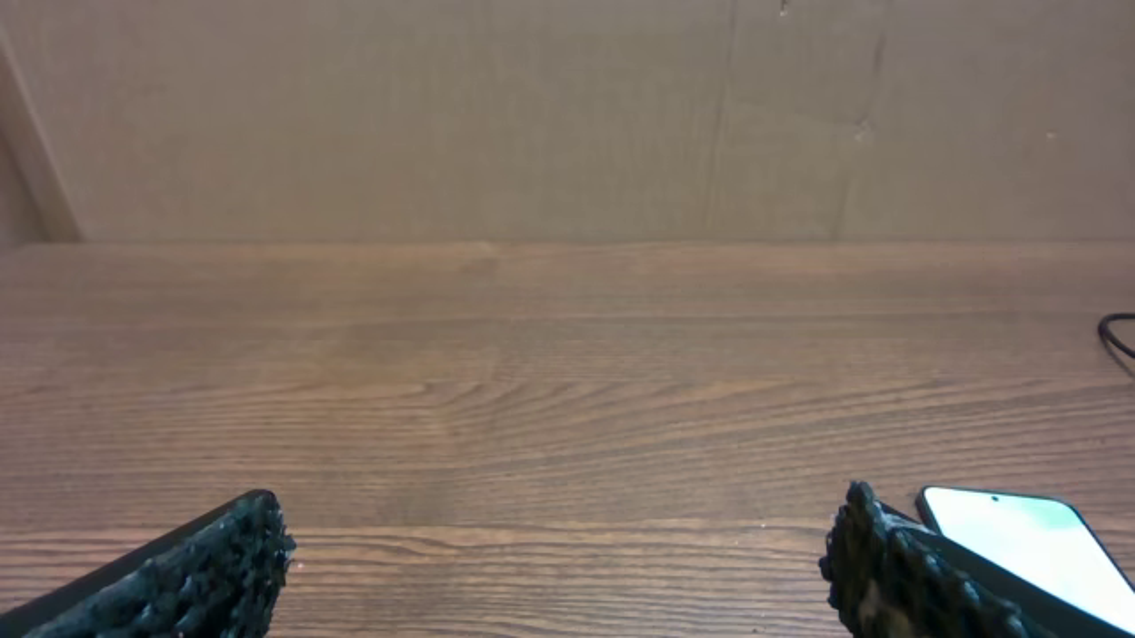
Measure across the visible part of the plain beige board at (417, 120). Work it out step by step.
Actual size ≈ 66.0 cm
Edge pixels: (41, 120), (715, 120)
Size in the image = 715 - 41 = 674 px
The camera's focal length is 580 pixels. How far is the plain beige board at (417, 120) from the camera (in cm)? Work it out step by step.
Depth = focal length · actual size / size in the image = 580 · 66.0 / 674 = 56.8 cm
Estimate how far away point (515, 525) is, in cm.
29.8
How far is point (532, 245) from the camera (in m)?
0.609
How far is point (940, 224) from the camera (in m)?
0.617
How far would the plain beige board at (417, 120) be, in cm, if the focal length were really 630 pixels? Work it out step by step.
Depth = focal length · actual size / size in the image = 630 · 66.0 / 674 = 61.7 cm
